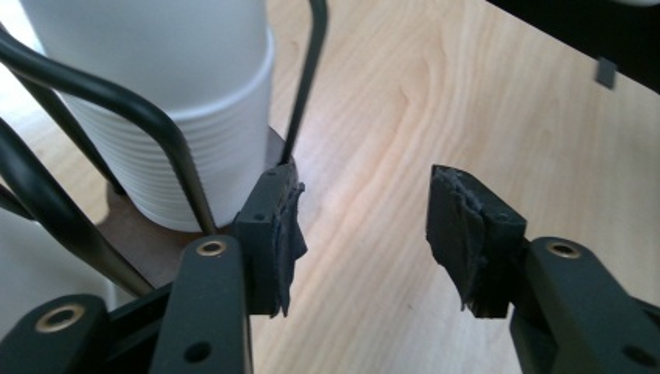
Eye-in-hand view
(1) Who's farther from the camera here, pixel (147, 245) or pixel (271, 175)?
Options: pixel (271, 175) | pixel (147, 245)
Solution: pixel (147, 245)
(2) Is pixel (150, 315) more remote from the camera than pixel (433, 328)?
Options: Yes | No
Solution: No
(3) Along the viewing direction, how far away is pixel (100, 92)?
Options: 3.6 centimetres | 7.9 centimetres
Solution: 7.9 centimetres
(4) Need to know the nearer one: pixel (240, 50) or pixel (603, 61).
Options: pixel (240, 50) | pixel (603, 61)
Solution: pixel (240, 50)
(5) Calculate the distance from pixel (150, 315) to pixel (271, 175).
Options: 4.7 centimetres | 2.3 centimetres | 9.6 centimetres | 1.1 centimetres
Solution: 4.7 centimetres
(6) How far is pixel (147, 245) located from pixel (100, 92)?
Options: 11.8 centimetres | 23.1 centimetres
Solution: 11.8 centimetres
